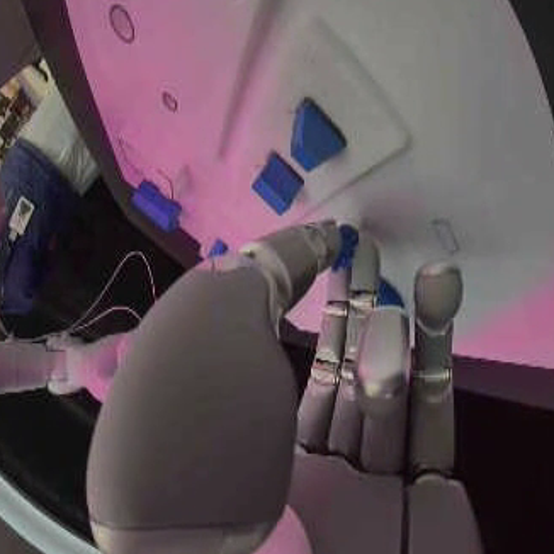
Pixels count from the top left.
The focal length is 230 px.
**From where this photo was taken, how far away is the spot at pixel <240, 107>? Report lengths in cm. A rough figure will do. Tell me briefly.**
Maybe 12 centimetres.

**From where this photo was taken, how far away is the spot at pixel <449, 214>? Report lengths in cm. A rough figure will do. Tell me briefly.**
Maybe 9 centimetres.

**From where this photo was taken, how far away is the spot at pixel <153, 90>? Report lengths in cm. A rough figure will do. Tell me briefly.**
Maybe 12 centimetres.

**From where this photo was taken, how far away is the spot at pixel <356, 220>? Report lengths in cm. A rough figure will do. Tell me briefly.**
Maybe 13 centimetres.

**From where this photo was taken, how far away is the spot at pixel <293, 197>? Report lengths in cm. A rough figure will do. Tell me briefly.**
Maybe 12 centimetres.

